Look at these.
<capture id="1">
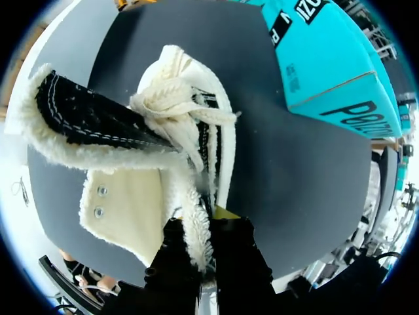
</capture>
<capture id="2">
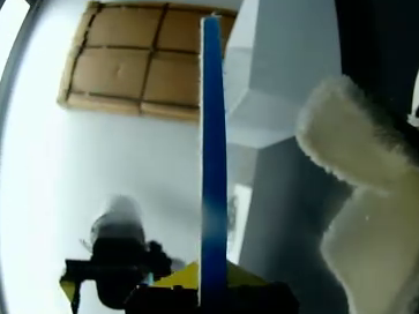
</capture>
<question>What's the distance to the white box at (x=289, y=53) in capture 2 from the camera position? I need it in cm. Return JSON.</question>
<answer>{"answer_cm": 30.2}</answer>
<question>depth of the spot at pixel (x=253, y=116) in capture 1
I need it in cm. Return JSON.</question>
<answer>{"answer_cm": 17.9}</answer>
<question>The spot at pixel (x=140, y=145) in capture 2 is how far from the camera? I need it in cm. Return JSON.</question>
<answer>{"answer_cm": 151.1}</answer>
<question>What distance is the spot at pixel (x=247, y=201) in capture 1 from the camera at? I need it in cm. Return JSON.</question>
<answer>{"answer_cm": 18.1}</answer>
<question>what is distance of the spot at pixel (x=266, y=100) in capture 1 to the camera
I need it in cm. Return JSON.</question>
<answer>{"answer_cm": 18.0}</answer>
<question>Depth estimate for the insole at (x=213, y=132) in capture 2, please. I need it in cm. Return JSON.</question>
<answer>{"answer_cm": 8.6}</answer>
